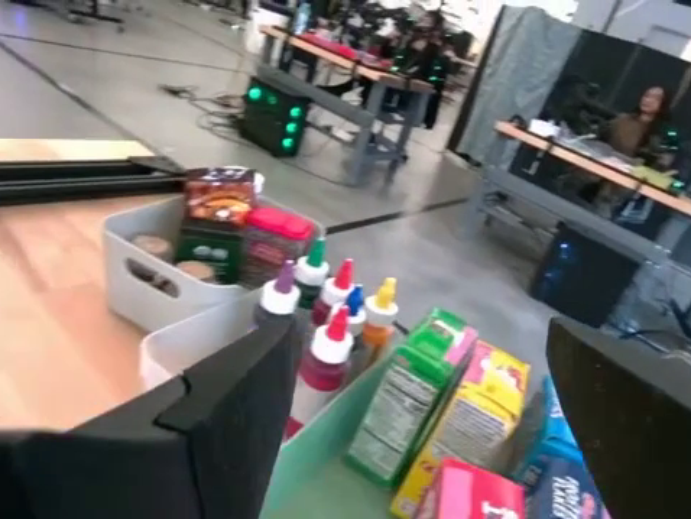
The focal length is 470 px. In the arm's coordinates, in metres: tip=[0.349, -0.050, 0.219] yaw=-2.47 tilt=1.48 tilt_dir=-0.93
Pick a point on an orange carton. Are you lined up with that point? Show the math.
Orange carton: pixel (480, 417)
Where the gripper would land if lowered vertically: below the picture
Offset right in the picture: about 0.088 m
Offset up in the picture: about 0.123 m
Picture right, in the arm's axes = (cos(yaw), sin(yaw)) = (cos(-2.47), sin(-2.47)) = (-0.783, -0.622)
Picture up, in the arm's axes = (-sin(yaw), cos(yaw)) = (0.622, -0.783)
Move = offset right * picture right + offset up * picture up = 0.088 * (-0.783, -0.622) + 0.123 * (0.622, -0.783) = (0.008, -0.151) m
Goal = tip + move = (0.349, -0.050) + (0.008, -0.151) = (0.357, -0.201) m
Distance to move = sqrt(0.008^2 + (-0.151)^2) = 0.151 m
Lined up (within 0.02 m)? 0.151 >= 0.02, so no
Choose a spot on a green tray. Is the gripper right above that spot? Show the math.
Green tray: pixel (317, 490)
Where the gripper would land if lowered vertically: below the picture
Offset right in the picture: about 0.010 m
Offset up in the picture: about 0.138 m
Picture right, in the arm's axes = (cos(yaw), sin(yaw)) = (cos(-2.47), sin(-2.47)) = (-0.783, -0.622)
Picture up, in the arm's axes = (-sin(yaw), cos(yaw)) = (0.622, -0.783)
Move = offset right * picture right + offset up * picture up = 0.010 * (-0.783, -0.622) + 0.138 * (0.622, -0.783) = (0.078, -0.114) m
Goal = tip + move = (0.349, -0.050) + (0.078, -0.114) = (0.427, -0.164) m
Distance to move = sqrt(0.078^2 + (-0.114)^2) = 0.138 m
Lined up (within 0.02 m)? 0.138 >= 0.02, so no
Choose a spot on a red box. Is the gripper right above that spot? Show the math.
Red box: pixel (470, 493)
Where the gripper would land if lowered vertically: below the picture
Offset right in the picture: about 0.066 m
Offset up in the picture: about 0.060 m
Picture right, in the arm's axes = (cos(yaw), sin(yaw)) = (cos(-2.47), sin(-2.47)) = (-0.783, -0.622)
Picture up, in the arm's axes = (-sin(yaw), cos(yaw)) = (0.622, -0.783)
Move = offset right * picture right + offset up * picture up = 0.066 * (-0.783, -0.622) + 0.060 * (0.622, -0.783) = (-0.014, -0.088) m
Goal = tip + move = (0.349, -0.050) + (-0.014, -0.088) = (0.335, -0.138) m
Distance to move = sqrt((-0.014)^2 + (-0.088)^2) = 0.089 m
Lined up (within 0.02 m)? 0.089 >= 0.02, so no
